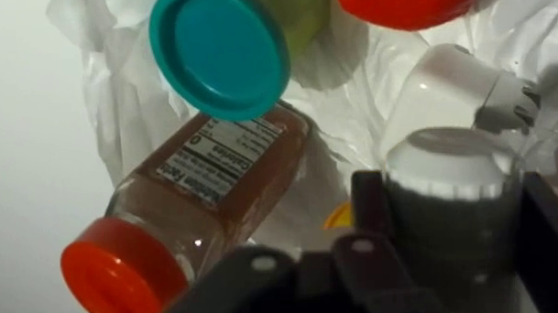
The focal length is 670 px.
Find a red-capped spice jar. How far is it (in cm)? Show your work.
Location: (195, 199)
Edge pixels: (79, 301), (295, 112)
Apparent span = sqrt((295 - 79)^2 + (301 - 112)^2) = 287 px
Real span: about 11.1 cm
Depth = focal length * real span / apparent span = 670 * 11.1 / 287 = 25.9 cm
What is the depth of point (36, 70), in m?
0.365
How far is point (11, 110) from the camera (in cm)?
39.6
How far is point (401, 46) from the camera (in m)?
0.250
